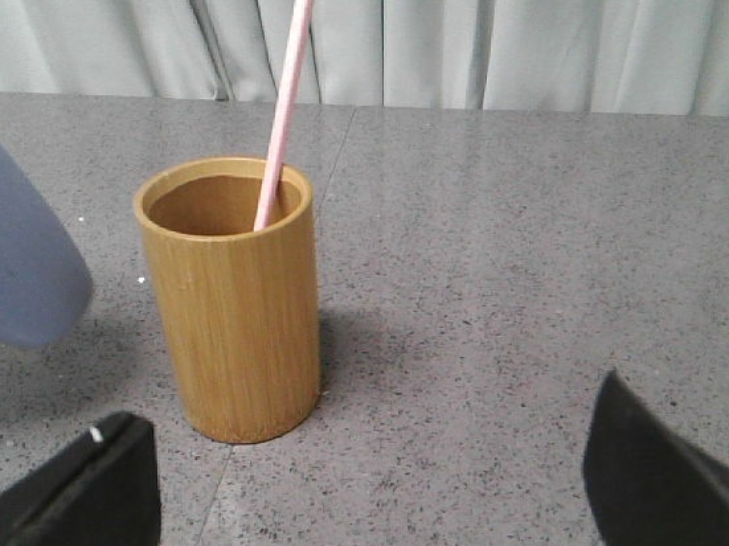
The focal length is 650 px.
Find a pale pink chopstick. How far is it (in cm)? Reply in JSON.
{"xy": [274, 148], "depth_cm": 31.1}
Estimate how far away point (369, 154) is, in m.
0.630
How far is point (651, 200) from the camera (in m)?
0.548
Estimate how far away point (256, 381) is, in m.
0.322
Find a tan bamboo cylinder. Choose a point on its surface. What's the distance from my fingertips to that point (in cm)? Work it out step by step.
Where the fingertips would meet: pixel (370, 454), depth ≈ 11.7 cm
Tan bamboo cylinder: pixel (236, 287), depth ≈ 28.7 cm
Forward = object depth - fingertip depth = 28.7 - 11.7 = 17.0 cm
Right of the fingertips ≈ -5.5 cm
Down from the fingertips ≈ -2.7 cm
Straight-line distance = sqrt(forward^2 + right^2 + down^2) = sqrt(17.0^2 + (-5.5)^2 + (-2.7)^2) = 18.1 cm
